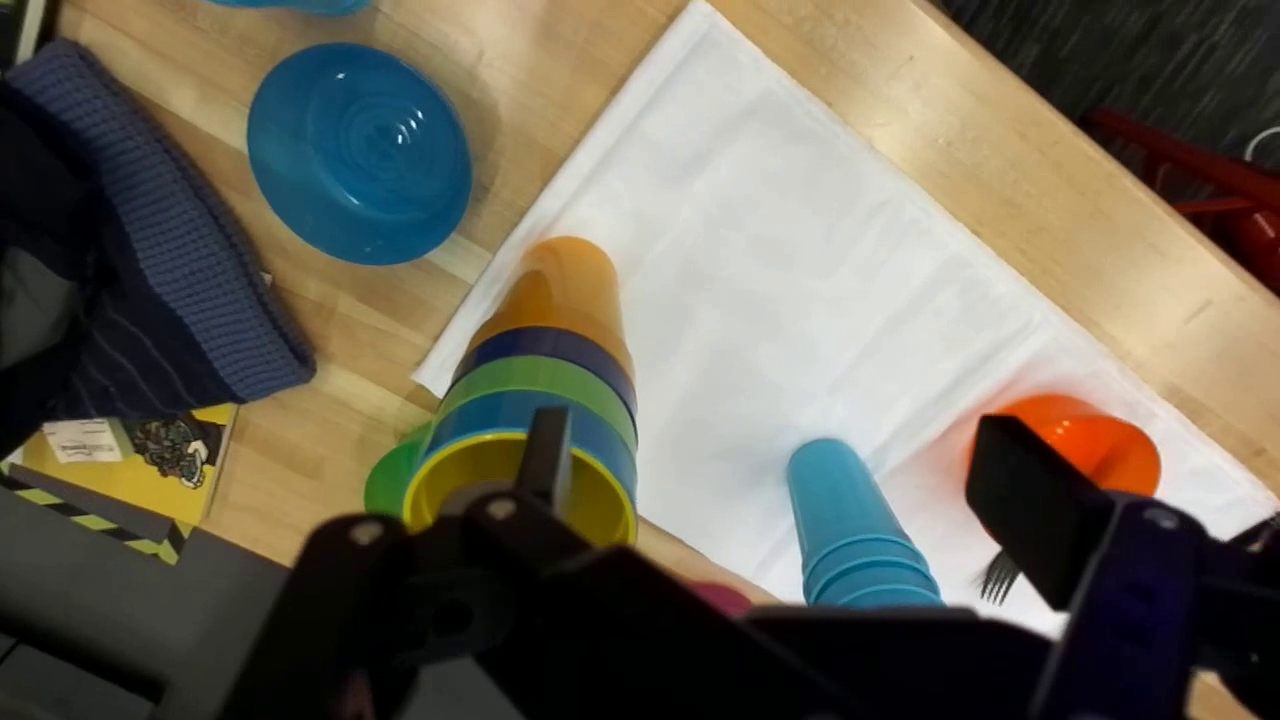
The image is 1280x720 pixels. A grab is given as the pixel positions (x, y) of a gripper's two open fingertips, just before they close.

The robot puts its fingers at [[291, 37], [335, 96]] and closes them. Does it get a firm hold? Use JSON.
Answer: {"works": true}

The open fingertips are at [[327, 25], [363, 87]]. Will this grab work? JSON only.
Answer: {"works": true}

